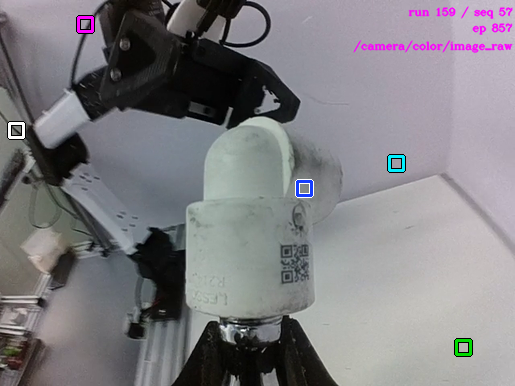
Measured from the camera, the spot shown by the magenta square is 17.3 inches away.
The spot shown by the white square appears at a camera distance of 23.0 inches.
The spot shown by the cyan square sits 26.4 inches from the camera.
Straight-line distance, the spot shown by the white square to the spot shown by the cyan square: 42.2 inches.
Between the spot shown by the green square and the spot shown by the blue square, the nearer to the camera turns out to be the spot shown by the blue square.
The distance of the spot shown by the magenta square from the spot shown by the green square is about 37.0 inches.
